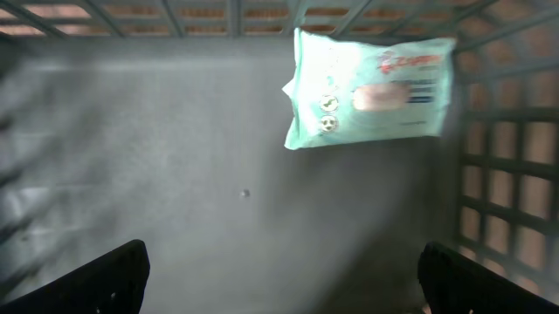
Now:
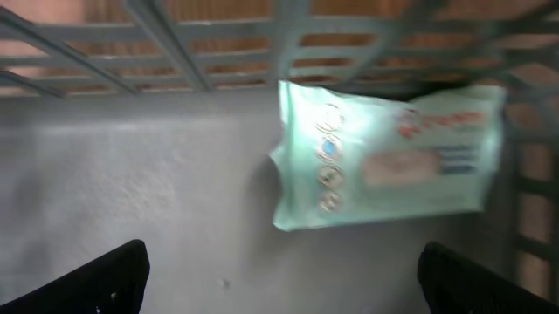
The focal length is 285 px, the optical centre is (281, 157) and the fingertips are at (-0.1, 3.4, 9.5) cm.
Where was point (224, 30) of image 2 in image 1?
out of view
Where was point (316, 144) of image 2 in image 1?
[319, 77]
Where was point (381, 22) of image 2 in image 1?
out of view
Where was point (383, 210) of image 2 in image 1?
[368, 132]
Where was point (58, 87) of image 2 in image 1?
[124, 27]
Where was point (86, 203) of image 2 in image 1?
[137, 127]
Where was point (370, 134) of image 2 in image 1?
[359, 70]
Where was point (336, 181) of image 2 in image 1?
[333, 106]
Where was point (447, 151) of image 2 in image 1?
[414, 84]
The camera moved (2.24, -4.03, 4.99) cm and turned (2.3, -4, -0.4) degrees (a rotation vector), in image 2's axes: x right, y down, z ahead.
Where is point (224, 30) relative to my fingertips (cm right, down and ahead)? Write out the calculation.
Same point in image 1: out of view, so can't triangulate
Estimated depth ≈ 8.4 cm
Right of the camera = (x - centre x) · depth / focal length = (224 - 281) · 8.4 / 285 = -1.7 cm
Down from the camera = (y - centre y) · depth / focal length = (30 - 157) · 8.4 / 285 = -3.7 cm
From the fingertips = (right, down, depth) - fingertips = (-1.7, -3.7, 8.4) - (-0.1, 3.4, 9.5) = (-1.6, -7.1, -1.1) cm
Is that point where the fingertips would close? no
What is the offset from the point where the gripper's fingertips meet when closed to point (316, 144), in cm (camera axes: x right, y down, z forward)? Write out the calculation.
Same point in image 1: (319, 77)
Lens distortion: small
Without the rotation = (319, 77) rotated by (-2.3, 4, 0.4) degrees = (339, 89)
Parallax in y = 89 - 144 = -55 px
Pixels from centre = 89 - 157 = -68 px
Depth = (focal length · move down - pixels from centre · move ahead) / parallax = (285 · (-4.03) - (-68) · 4.99) / (-55) = (-1148.55 - (-339.32)) / (-55) = -809.23 / (-55) = 14.7 cm
Right of the camera = (x - centre x) · depth / focal length = (316 - 281) · 14.7 / 285 = 1.8 cm
Down from the camera = (y - centre y) · depth / focal length = (144 - 157) · 14.7 / 285 = -0.7 cm
From the fingertips = (right, down, depth) - fingertips = (1.8, -0.7, 14.7) - (-0.1, 3.4, 9.5) = (1.9, -4.1, 5.2) cm
Is that point where the fingertips would close? no
